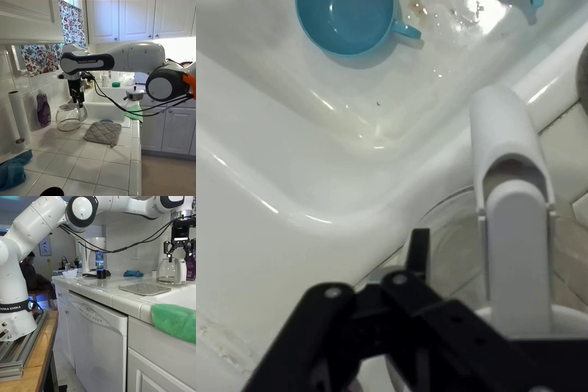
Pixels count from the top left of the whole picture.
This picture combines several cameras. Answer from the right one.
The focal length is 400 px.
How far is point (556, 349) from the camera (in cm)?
9.2
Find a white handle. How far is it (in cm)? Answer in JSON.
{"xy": [520, 255], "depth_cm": 13.5}
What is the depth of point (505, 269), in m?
0.14
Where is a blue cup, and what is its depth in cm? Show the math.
Location: (347, 24)
Endpoints: (302, 28), (416, 28)
Span in pixels = 416 - 302 = 114 px
Actual span ≈ 11.2 cm
Depth = focal length * actual span / span in pixels = 400 * 11.2 / 114 = 39.3 cm
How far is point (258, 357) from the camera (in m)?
0.34
